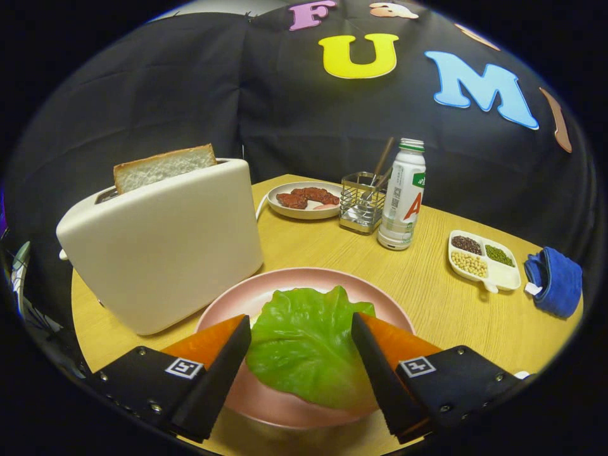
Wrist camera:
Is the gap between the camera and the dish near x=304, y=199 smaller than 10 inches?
No.
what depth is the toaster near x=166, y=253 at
6.0 inches.
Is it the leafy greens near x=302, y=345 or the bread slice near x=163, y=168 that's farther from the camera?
The bread slice.
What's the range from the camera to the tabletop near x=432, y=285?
9.5 inches.
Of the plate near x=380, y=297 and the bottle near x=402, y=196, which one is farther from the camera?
The bottle.
